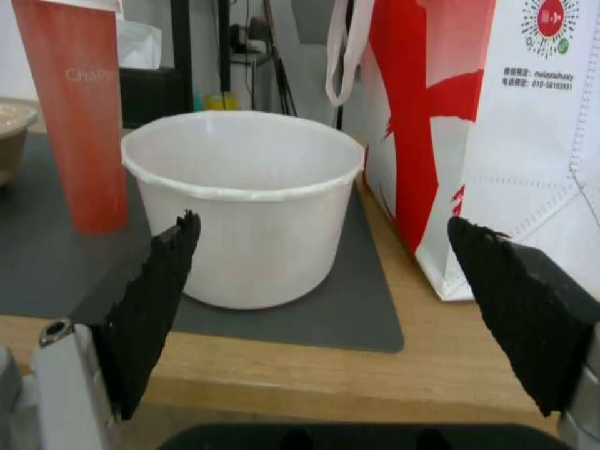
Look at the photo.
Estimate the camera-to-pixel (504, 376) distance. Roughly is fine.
Roughly 25 cm from the viewpoint.
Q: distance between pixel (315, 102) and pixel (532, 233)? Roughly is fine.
Straight line: 261 cm.
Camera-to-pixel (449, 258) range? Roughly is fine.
The depth is 28 cm.
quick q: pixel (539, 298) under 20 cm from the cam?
Yes
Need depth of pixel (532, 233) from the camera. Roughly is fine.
Close to 27 cm.
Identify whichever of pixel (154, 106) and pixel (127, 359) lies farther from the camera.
Pixel (154, 106).
